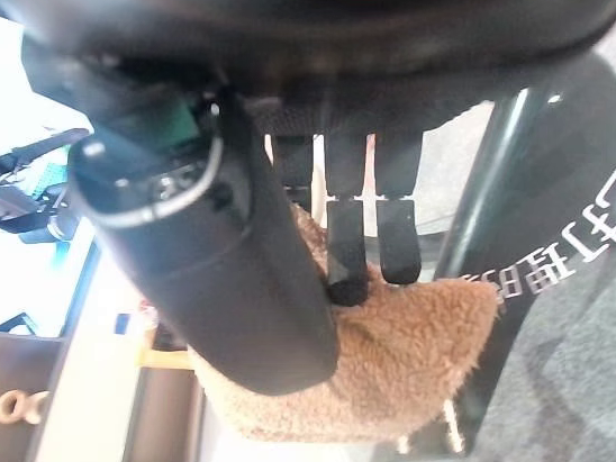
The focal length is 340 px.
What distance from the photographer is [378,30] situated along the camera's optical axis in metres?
0.047

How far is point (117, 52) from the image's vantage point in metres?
0.048

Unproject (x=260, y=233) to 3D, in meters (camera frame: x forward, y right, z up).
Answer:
(0.059, -0.008, 0.000)

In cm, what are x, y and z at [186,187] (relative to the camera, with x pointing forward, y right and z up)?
(5.2, -1.8, 0.7)

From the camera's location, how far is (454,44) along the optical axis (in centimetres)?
5.0

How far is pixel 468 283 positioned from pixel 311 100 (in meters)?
0.082

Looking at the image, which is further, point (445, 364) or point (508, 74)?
point (445, 364)

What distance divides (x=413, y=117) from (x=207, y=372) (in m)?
0.083

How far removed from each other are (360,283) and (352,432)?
46 millimetres

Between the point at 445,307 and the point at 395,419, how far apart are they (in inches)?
1.46

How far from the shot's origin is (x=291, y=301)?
0.071m

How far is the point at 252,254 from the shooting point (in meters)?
0.060

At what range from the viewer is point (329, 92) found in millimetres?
60

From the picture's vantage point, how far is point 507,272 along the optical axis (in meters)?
0.220

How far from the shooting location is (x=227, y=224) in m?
0.055

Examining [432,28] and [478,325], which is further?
[478,325]

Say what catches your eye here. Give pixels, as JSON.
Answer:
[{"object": "cloth", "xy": [380, 362]}]
